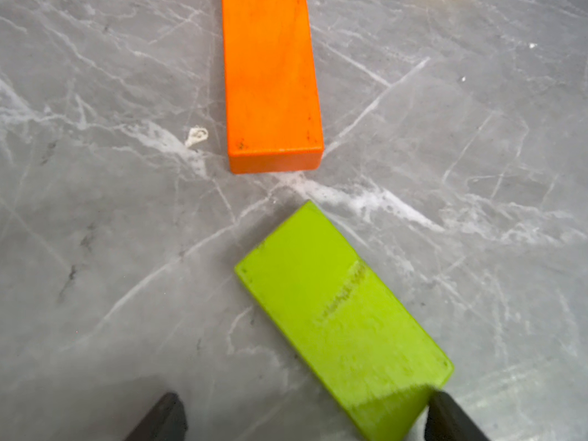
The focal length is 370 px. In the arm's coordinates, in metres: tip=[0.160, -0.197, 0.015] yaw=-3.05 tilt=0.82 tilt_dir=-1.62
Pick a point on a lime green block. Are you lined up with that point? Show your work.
Lime green block: at (354, 334)
Spot straight below the gripper: (305, 407)
Gap right in the picture ≈ 0.012 m
Gap up in the picture ≈ 0.018 m
Picture right, in the arm's axes = (cos(yaw), sin(yaw)) = (cos(-3.05), sin(-3.05)) = (-0.996, -0.091)
Picture up, in the arm's axes = (-sin(yaw), cos(yaw)) = (0.091, -0.996)
Move = gap right × picture right + gap up × picture up = 0.012 × (-0.996, -0.091) + 0.018 × (0.091, -0.996) = (-0.010, -0.019) m
Goal = tip + move = (0.160, -0.197) + (-0.010, -0.019) = (0.150, -0.216) m
Length of the move = √((-0.010)² + (-0.019)²) = 0.021 m
Lined up (within 0.02 m)? 0.021 ≥ 0.02, so no
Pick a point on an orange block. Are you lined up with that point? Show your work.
Orange block: at (273, 98)
Spot straight below the gripper: (305, 407)
Gap right in the picture ≈ -0.012 m
Gap up in the picture ≈ 0.082 m
Picture right, in the arm's axes = (cos(yaw), sin(yaw)) = (cos(-3.05), sin(-3.05)) = (-0.996, -0.091)
Picture up, in the arm's axes = (-sin(yaw), cos(yaw)) = (0.091, -0.996)
Move = gap right × picture right + gap up × picture up = -0.012 × (-0.996, -0.091) + 0.082 × (0.091, -0.996) = (0.019, -0.081) m
Goal = tip + move = (0.160, -0.197) + (0.019, -0.081) = (0.179, -0.278) m
Length of the move = √(0.019² + (-0.081)²) = 0.083 m
Lined up (within 0.02 m)? 0.083 ≥ 0.02, so no
